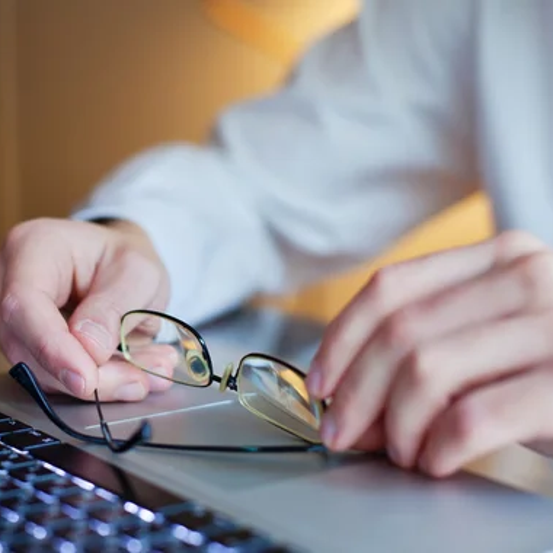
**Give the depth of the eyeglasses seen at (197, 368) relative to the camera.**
It's 28.2 inches away.

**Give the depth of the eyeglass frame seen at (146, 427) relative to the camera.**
It's 25.3 inches away.

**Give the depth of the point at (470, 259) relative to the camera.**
It's 25.8 inches away.

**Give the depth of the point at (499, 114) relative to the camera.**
It's 42.7 inches away.

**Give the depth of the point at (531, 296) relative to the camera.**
It's 25.0 inches away.

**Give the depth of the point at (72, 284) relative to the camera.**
It's 32.3 inches away.

